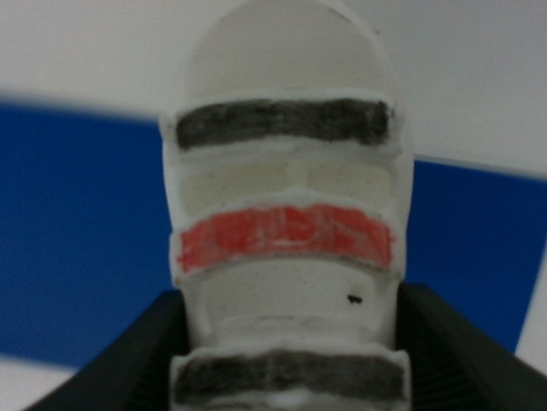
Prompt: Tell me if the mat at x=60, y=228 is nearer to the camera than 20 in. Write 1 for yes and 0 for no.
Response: 1

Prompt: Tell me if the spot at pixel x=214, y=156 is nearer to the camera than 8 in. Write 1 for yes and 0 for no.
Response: 1

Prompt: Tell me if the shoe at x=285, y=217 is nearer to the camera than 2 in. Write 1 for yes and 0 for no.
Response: 0

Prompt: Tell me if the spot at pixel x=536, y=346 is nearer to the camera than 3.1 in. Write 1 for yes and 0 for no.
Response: 0

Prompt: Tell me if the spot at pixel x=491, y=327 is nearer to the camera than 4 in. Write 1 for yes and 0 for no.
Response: 0

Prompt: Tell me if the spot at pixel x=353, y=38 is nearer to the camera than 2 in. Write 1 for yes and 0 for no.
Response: 0

